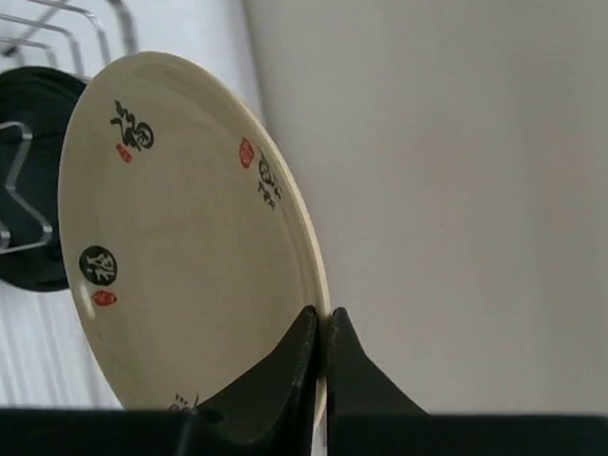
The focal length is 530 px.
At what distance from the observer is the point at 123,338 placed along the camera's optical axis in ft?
0.750

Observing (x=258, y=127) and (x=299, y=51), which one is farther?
(x=299, y=51)

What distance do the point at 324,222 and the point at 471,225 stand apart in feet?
0.640

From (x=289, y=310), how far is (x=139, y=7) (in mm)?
489

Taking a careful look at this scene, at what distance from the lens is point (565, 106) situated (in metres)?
0.496

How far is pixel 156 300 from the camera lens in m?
0.218

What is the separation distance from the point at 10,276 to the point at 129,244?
0.662 ft

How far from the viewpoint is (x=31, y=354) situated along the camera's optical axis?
42.6 centimetres

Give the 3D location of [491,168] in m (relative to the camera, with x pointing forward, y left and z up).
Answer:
(0.547, -0.198, 0.063)

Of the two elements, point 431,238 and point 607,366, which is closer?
point 607,366

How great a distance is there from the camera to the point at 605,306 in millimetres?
495

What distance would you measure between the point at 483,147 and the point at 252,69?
1.022 ft

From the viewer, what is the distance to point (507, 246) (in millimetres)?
547

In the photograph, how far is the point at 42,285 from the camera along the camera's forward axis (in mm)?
374

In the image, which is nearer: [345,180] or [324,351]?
[324,351]

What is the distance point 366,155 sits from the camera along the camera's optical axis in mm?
634

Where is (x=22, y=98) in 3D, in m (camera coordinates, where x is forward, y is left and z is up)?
(0.366, 0.185, 0.084)

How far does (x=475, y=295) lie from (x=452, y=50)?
266 mm

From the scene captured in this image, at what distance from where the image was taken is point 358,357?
103 millimetres

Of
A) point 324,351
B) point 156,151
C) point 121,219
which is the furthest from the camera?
point 121,219

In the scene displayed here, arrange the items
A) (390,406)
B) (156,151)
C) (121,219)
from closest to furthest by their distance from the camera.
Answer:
(390,406), (156,151), (121,219)

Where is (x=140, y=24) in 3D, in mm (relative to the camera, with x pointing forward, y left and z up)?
(556, 163, 204)

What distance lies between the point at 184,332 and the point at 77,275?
0.060m
